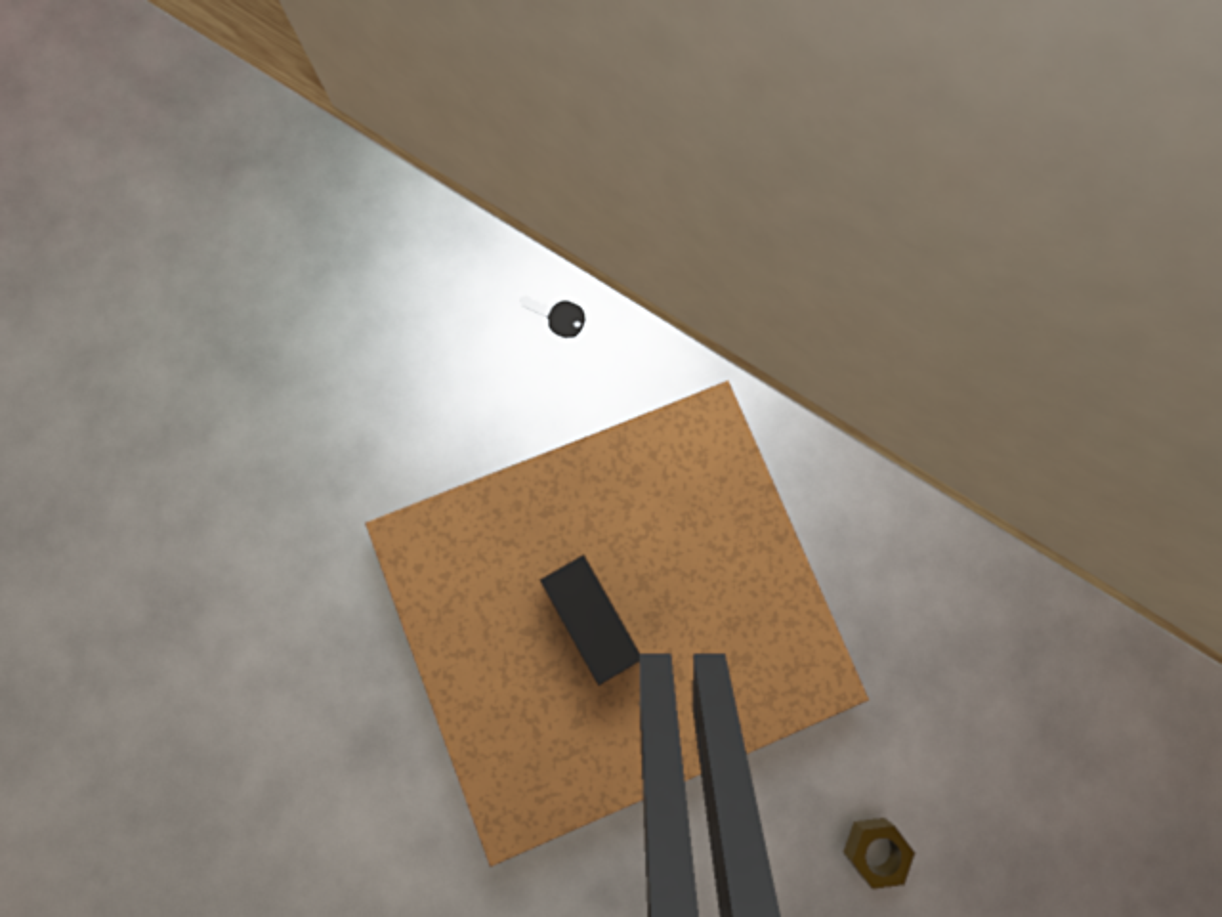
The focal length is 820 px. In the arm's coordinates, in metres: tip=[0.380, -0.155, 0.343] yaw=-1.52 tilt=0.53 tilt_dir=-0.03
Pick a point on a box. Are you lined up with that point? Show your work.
Box: at (590, 619)
Going straight down, the gripper lands at: (613, 615)
Offset right in the image ≈ -0.012 m
Offset up in the image ≈ -0.001 m
Image right, in the arm's axes = (cos(yaw), sin(yaw)) = (cos(-1.52), sin(-1.52)) = (0.051, -0.999)
Image up, in the arm's axes = (-sin(yaw), cos(yaw)) = (0.999, 0.051)
Move = offset right · image right + offset up · image up = -0.012 · (0.051, -0.999) + (-0.001) · (0.999, 0.051) = (-0.002, 0.012) m
New position = tip + move = (0.380, -0.155) + (-0.002, 0.012) = (0.378, -0.143) m
Length of the move = √((-0.002)² + 0.012²) = 0.012 m
Lined up (within 0.02 m)? 0.012 < 0.02, so yes
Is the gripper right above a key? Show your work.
Key: at (558, 316)
Going straight down, the gripper lands at: (613, 615)
Offset right in the image ≈ -0.032 m
Offset up in the image ≈ 0.186 m
Image right, in the arm's axes = (cos(yaw), sin(yaw)) = (cos(-1.52), sin(-1.52)) = (0.051, -0.999)
Image up, in the arm's axes = (-sin(yaw), cos(yaw)) = (0.999, 0.051)
Move = offset right · image right + offset up · image up = -0.032 · (0.051, -0.999) + 0.186 · (0.999, 0.051) = (0.184, 0.041) m
New position = tip + move = (0.380, -0.155) + (0.184, 0.041) = (0.564, -0.114) m
Length of the move = √(0.184² + 0.041²) = 0.189 m
Lined up (within 0.02 m)? 0.189 ≥ 0.02, so no
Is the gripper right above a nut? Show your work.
Nut: at (894, 862)
Going straight down, the gripper lands at: (613, 615)
Offset right in the image ≈ 0.164 m
Offset up in the image ≈ -0.143 m
Image right, in the arm's axes = (cos(yaw), sin(yaw)) = (cos(-1.52), sin(-1.52)) = (0.051, -0.999)
Image up, in the arm's axes = (-sin(yaw), cos(yaw)) = (0.999, 0.051)
Move = offset right · image right + offset up · image up = 0.164 · (0.051, -0.999) + (-0.143) · (0.999, 0.051) = (-0.134, -0.171) m
New position = tip + move = (0.380, -0.155) + (-0.134, -0.171) = (0.246, -0.326) m
Length of the move = √((-0.134)² + (-0.171)²) = 0.217 m
Lined up (within 0.02 m)? 0.217 ≥ 0.02, so no
